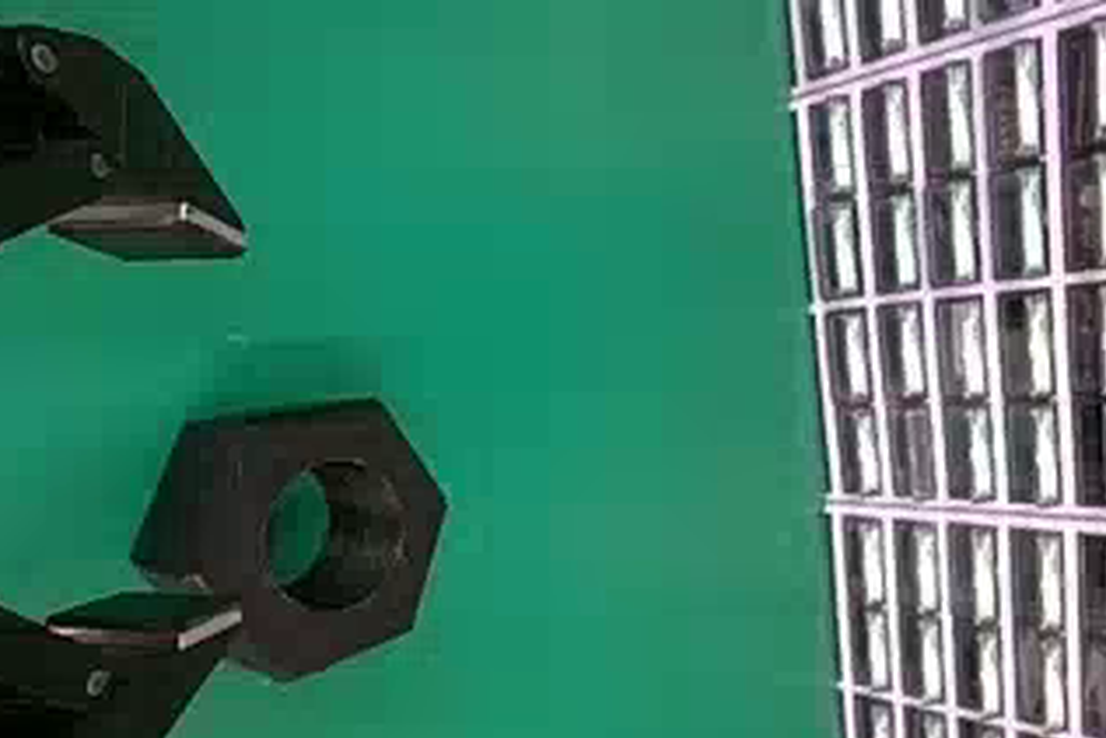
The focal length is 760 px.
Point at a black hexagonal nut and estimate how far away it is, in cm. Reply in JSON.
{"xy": [344, 606], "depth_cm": 25.7}
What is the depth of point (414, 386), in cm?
33.1
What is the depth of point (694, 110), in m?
0.50
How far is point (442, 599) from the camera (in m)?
0.34
